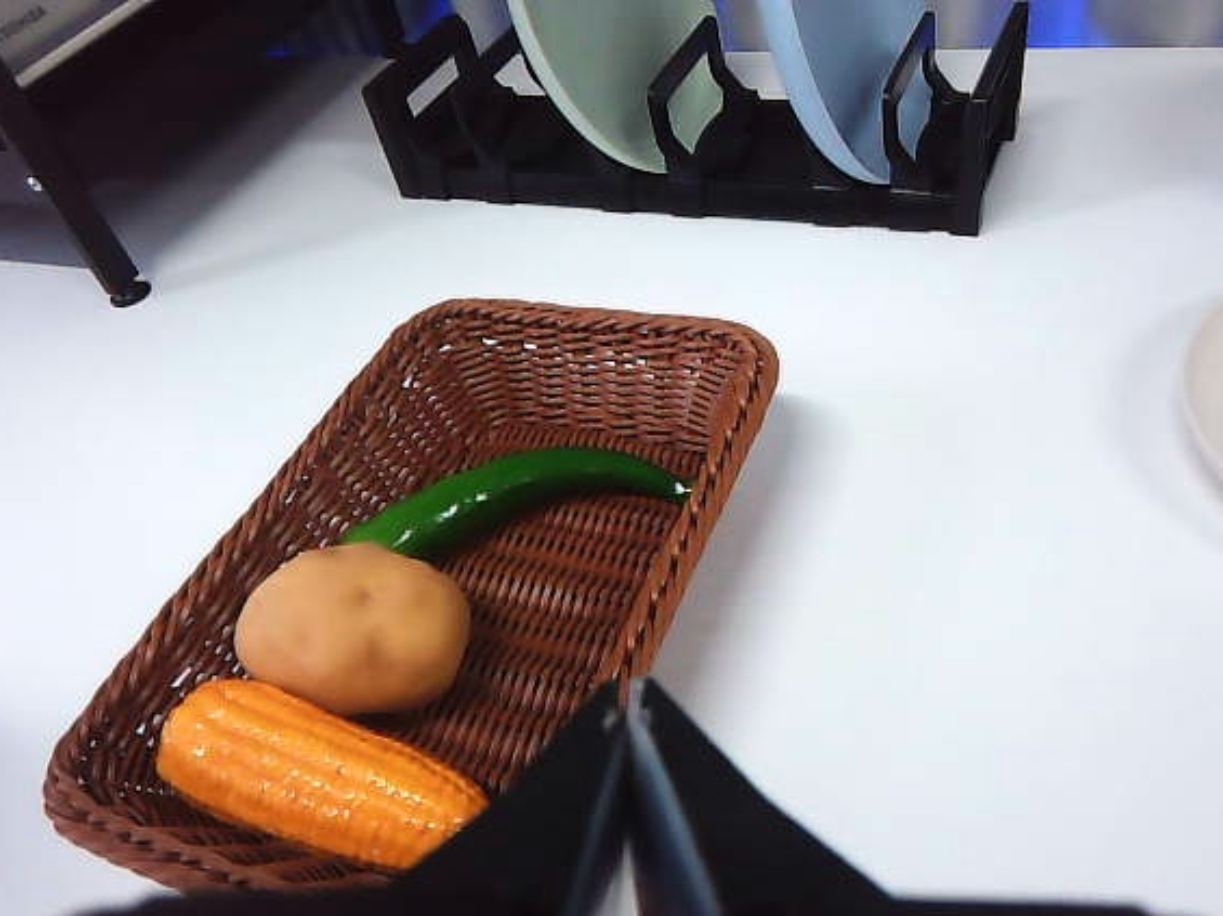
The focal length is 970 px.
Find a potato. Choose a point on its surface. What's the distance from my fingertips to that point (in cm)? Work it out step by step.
Where the fingertips would meet: pixel (637, 750), depth: about 12.3 cm
Potato: pixel (351, 629), depth: about 34.3 cm
Ahead = object depth - fingertip depth = 34.3 - 12.3 = 22.0 cm
Right of the fingertips: about -9.9 cm
Down from the fingertips: about 1.0 cm
Total distance = sqrt(ahead^2 + right^2 + down^2) = sqrt(22.0^2 + (-9.9)^2 + 1.0^2) = 24.1 cm
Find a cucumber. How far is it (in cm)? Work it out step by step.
Position in the image: (503, 492)
Edge pixels: (345, 533), (656, 464)
Apparent size = sqrt((656 - 345)^2 + (533 - 464)^2) = 319 px
Physical size: about 13.7 cm
Depth = focal length * physical size / apparent size = 970 * 13.7 / 319 = 41.7 cm
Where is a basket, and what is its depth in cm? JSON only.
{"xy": [568, 410], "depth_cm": 48.2}
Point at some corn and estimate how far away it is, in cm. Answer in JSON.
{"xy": [312, 771], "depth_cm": 32.2}
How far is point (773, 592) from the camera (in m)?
0.412
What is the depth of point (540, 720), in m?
0.375
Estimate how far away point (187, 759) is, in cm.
33.3
